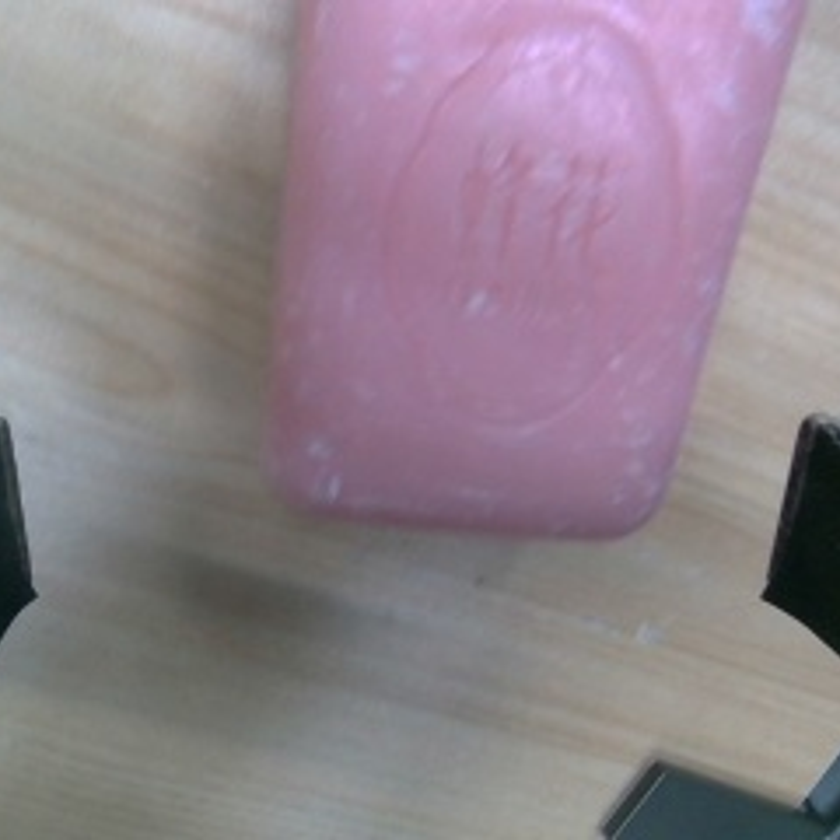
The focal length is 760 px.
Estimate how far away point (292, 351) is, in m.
0.082
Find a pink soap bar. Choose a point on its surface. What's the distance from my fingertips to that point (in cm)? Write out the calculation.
Where the fingertips would meet: pixel (415, 478), depth: about 11.2 cm
Pink soap bar: pixel (530, 134), depth: about 7.5 cm
Ahead = object depth - fingertip depth = 7.5 - 11.2 = -3.7 cm
Right of the fingertips: about 0.8 cm
Down from the fingertips: about -3.7 cm
Distance = sqrt(ahead^2 + right^2 + down^2) = sqrt((-3.7)^2 + 0.8^2 + (-3.7)^2) = 5.3 cm
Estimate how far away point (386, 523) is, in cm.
9.0
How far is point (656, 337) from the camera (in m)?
0.082
